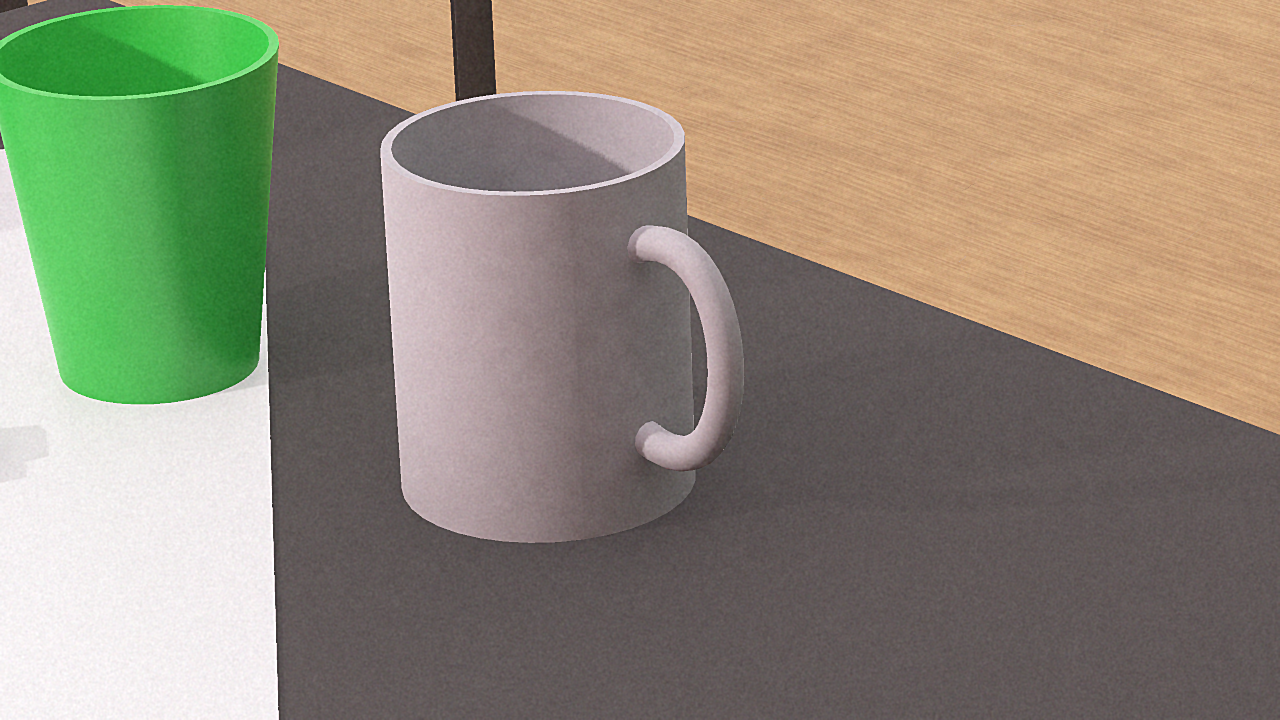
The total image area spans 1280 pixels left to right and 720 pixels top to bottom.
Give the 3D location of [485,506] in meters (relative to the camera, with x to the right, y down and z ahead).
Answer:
(-0.043, 0.041, 1.143)

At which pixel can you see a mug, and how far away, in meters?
(550, 316), 1.117 meters

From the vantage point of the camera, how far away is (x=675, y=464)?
113.2 cm

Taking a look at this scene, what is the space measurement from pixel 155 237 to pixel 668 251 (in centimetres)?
18.5

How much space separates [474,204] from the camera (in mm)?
1107

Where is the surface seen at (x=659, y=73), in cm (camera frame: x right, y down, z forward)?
(2.0, -28.8, 409.0)

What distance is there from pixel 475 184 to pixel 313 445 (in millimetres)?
95

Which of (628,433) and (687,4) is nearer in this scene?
(628,433)

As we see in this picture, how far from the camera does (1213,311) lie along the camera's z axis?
11.381 feet

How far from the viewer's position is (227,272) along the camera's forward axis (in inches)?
48.49

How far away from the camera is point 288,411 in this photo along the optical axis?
4.052 ft

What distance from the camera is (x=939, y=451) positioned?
119.2cm

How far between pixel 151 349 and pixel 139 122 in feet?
0.25

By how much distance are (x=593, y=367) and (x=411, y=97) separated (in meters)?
2.94

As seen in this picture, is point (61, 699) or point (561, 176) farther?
point (561, 176)

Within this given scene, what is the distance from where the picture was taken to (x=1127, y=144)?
385.4cm

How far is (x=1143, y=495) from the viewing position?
45.63 inches

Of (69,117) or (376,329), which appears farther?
(376,329)
